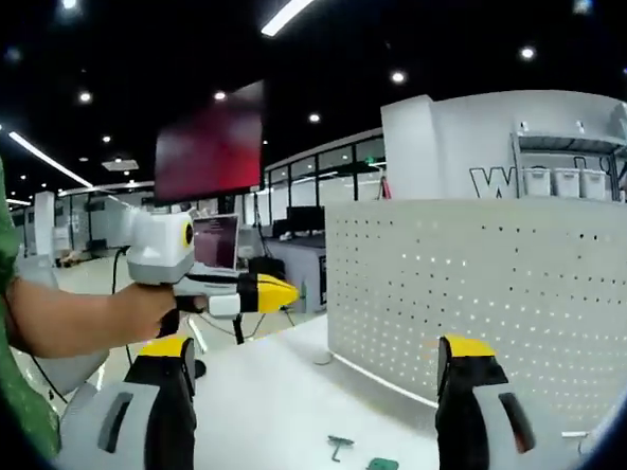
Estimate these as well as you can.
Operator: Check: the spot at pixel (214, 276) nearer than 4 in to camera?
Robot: no
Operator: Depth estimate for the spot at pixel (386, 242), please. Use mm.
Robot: 365
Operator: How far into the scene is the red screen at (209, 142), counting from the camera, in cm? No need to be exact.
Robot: 64
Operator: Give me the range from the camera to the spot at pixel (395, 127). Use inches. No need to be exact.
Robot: 99
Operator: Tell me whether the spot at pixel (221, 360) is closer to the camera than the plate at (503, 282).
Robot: no
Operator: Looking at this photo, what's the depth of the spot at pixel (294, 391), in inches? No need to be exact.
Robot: 15
